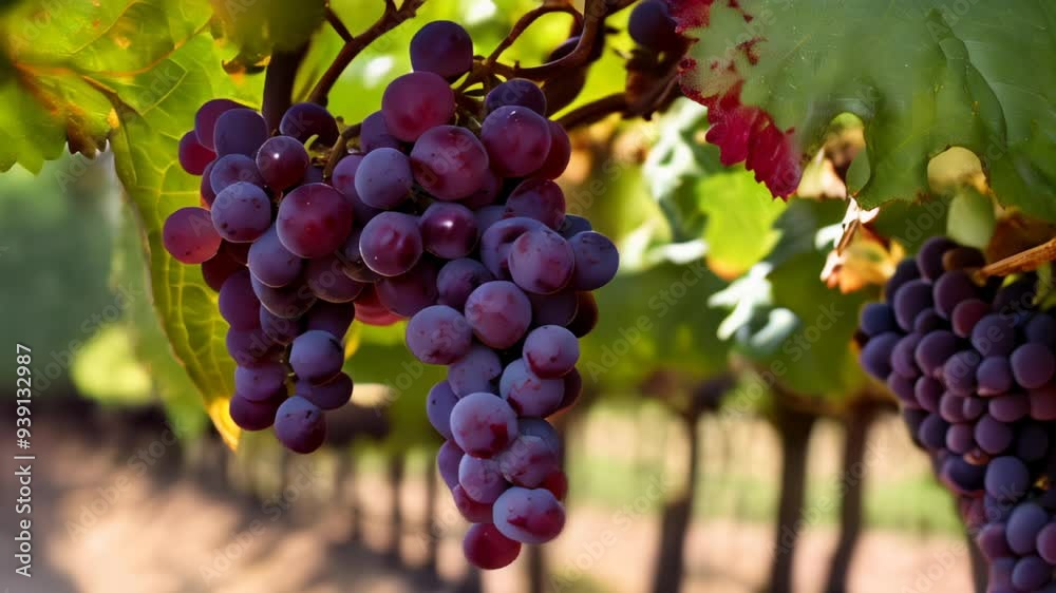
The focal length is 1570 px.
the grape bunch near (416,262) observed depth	16.9 inches
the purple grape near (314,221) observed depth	16.6 inches
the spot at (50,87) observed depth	19.8 inches
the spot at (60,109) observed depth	19.9 inches
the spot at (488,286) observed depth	16.3 inches
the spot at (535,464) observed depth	15.9 inches
